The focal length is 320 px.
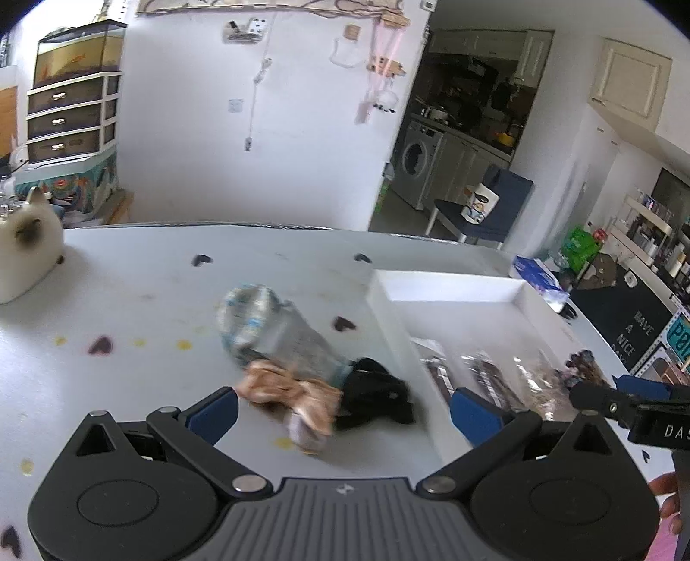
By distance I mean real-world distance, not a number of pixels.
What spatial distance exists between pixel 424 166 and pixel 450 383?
2.925 meters

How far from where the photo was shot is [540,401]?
1.121 feet

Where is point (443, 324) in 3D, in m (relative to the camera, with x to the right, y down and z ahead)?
(0.143, 0.013, 0.446)

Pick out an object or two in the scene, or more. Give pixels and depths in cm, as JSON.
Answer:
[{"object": "white tray", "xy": [388, 302], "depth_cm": 37.6}, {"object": "mug", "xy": [481, 207], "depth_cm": 166.3}, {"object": "tan sock", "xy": [289, 393], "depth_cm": 27.7}, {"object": "black sock", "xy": [375, 395], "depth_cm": 29.1}, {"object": "grey sock", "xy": [276, 332], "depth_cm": 30.7}]

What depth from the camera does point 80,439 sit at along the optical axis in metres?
0.064

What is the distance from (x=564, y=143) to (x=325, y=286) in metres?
1.913

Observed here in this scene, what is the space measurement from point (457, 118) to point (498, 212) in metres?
1.642

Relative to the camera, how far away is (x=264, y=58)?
87.8 centimetres

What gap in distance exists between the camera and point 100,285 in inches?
13.56

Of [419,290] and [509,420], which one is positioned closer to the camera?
[509,420]

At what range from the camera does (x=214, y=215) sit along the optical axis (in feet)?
4.198

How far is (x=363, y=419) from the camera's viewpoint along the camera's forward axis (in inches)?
11.74

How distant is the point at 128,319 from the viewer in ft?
1.051

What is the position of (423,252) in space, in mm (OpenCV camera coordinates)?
(157, -124, 613)

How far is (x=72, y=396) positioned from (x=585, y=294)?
82.01 inches

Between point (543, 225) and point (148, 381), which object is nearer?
point (148, 381)

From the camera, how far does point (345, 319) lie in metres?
0.415
